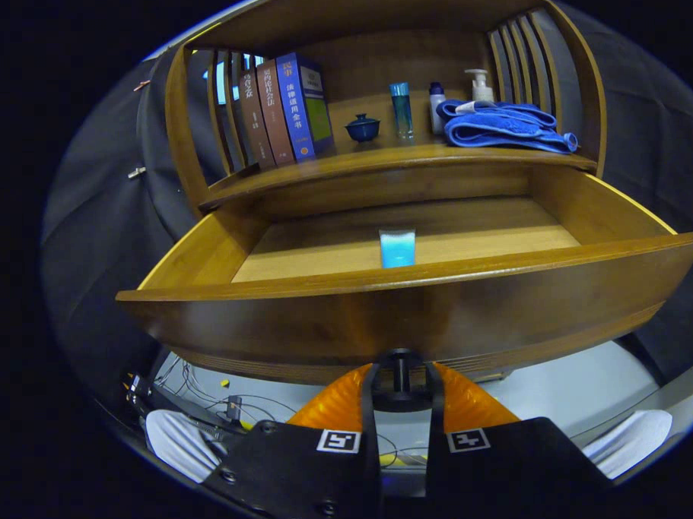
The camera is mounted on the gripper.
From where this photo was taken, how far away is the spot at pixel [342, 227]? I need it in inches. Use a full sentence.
Measured from the camera, the spot at pixel [342, 227] is 15.2 inches away.
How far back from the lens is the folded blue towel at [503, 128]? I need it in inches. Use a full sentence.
Measured from the camera, the folded blue towel at [503, 128] is 8.7 inches away.
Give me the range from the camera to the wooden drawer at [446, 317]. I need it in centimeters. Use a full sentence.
The wooden drawer at [446, 317] sits 11.3 centimeters from the camera.
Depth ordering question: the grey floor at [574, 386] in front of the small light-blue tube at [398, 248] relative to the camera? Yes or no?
No
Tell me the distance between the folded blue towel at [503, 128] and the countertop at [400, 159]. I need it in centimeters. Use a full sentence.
A straight line from the folded blue towel at [503, 128] to the countertop at [400, 159] would be 14.5 centimeters long.
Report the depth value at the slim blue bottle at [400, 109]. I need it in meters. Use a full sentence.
The slim blue bottle at [400, 109] sits 0.402 meters from the camera.
